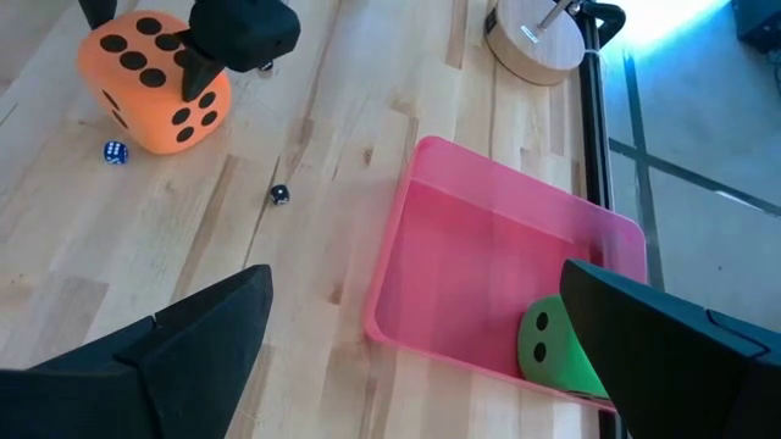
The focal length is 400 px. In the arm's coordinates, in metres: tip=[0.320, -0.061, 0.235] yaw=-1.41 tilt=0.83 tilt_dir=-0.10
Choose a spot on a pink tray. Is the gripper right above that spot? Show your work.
Pink tray: at (486, 229)
Spot straight below the gripper: (317, 362)
Gap right in the image: about 0.166 m
Gap up in the image: about 0.139 m
Image right, in the arm's axes = (cos(yaw), sin(yaw)) = (cos(-1.41), sin(-1.41)) = (0.160, -0.987)
Image up, in the arm's axes = (-sin(yaw), cos(yaw)) = (0.987, 0.160)
Move = gap right * image right + gap up * image up = 0.166 * (0.160, -0.987) + 0.139 * (0.987, 0.160) = (0.164, -0.142) m
Goal = tip + move = (0.320, -0.061) + (0.164, -0.142) = (0.484, -0.203) m
Length of the move = sqrt(0.164^2 + (-0.142)^2) = 0.217 m
Lined up (within 0.02 m)? 0.217 >= 0.02, so no
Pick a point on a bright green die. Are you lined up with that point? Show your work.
Bright green die: at (554, 364)
Spot straight below the gripper: (317, 362)
Gap right in the image: about 0.189 m
Gap up in the image: about 0.001 m
Image right, in the arm's axes = (cos(yaw), sin(yaw)) = (cos(-1.41), sin(-1.41)) = (0.160, -0.987)
Image up, in the arm's axes = (-sin(yaw), cos(yaw)) = (0.987, 0.160)
Move = gap right * image right + gap up * image up = 0.189 * (0.160, -0.987) + 0.001 * (0.987, 0.160) = (0.031, -0.186) m
Goal = tip + move = (0.320, -0.061) + (0.031, -0.186) = (0.351, -0.247) m
Length of the move = sqrt(0.031^2 + (-0.186)^2) = 0.189 m
Lined up (within 0.02 m)? 0.189 >= 0.02, so no
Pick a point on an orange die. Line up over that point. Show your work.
Orange die: at (131, 50)
Spot straight below the gripper: (317, 362)
Gap right in the image: about -0.162 m
Gap up in the image: about 0.200 m
Image right, in the arm's axes = (cos(yaw), sin(yaw)) = (cos(-1.41), sin(-1.41)) = (0.160, -0.987)
Image up, in the arm's axes = (-sin(yaw), cos(yaw)) = (0.987, 0.160)
Move = gap right * image right + gap up * image up = -0.162 * (0.160, -0.987) + 0.200 * (0.987, 0.160) = (0.171, 0.192) m
Goal = tip + move = (0.320, -0.061) + (0.171, 0.192) = (0.491, 0.131) m
Length of the move = sqrt(0.171^2 + 0.192^2) = 0.257 m
Lined up before moving (within 0.02 m)? 0.257 >= 0.02, so no
